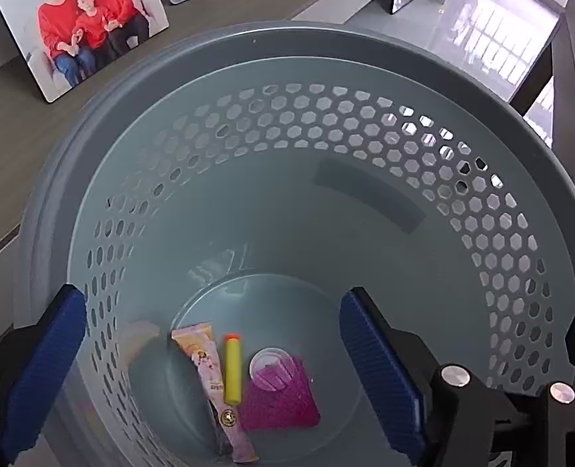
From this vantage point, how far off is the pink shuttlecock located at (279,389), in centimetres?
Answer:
34.2 centimetres
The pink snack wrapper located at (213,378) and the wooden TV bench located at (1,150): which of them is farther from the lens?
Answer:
the wooden TV bench
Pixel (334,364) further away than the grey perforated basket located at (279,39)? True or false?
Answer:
true
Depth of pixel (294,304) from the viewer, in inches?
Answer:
14.5 inches
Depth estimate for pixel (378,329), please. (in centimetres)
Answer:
10.0 centimetres
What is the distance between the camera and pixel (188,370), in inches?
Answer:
12.8 inches
